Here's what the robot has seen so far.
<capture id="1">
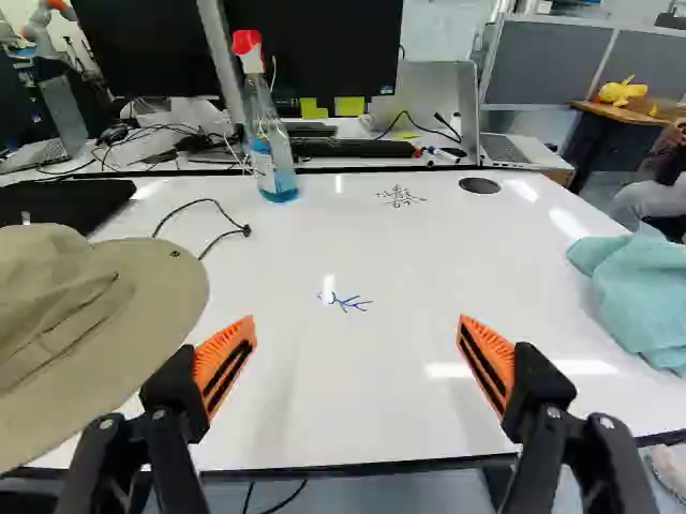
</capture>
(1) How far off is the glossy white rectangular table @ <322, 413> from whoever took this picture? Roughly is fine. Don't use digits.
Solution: One hundred ninety-seven millimetres
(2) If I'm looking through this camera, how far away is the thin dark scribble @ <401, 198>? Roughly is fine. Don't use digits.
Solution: Five hundred twenty-eight millimetres
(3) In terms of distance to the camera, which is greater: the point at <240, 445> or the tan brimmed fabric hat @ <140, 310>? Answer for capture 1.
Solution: The tan brimmed fabric hat @ <140, 310>
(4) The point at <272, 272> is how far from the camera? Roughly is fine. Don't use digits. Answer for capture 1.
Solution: Three hundred twenty-six millimetres
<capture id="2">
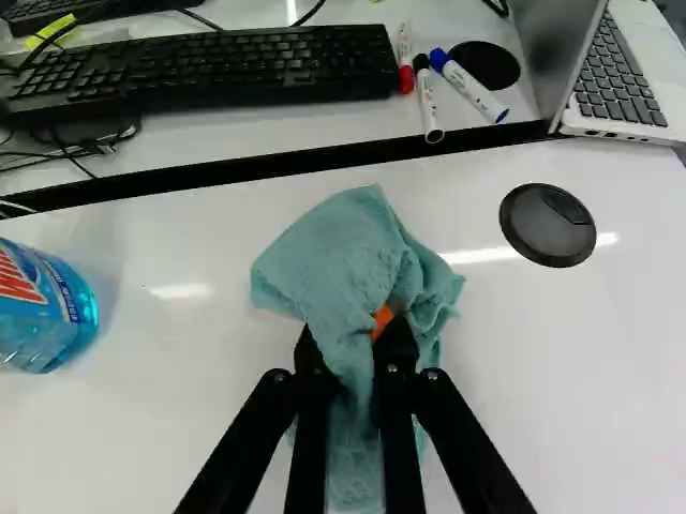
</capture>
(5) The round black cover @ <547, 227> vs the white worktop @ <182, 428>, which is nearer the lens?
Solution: The white worktop
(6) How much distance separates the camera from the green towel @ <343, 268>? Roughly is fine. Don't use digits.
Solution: One hundred twenty-one millimetres
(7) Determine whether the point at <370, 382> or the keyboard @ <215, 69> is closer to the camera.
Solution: The point at <370, 382>
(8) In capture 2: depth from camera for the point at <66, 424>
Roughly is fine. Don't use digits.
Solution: One hundred eighty-seven millimetres
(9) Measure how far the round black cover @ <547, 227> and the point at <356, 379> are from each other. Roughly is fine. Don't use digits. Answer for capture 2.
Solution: Two hundred thirty-eight millimetres
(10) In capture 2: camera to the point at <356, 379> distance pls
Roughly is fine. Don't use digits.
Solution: One hundred eleven millimetres
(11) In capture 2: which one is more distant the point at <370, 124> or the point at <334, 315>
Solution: The point at <370, 124>
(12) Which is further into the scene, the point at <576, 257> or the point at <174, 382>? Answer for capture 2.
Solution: The point at <576, 257>
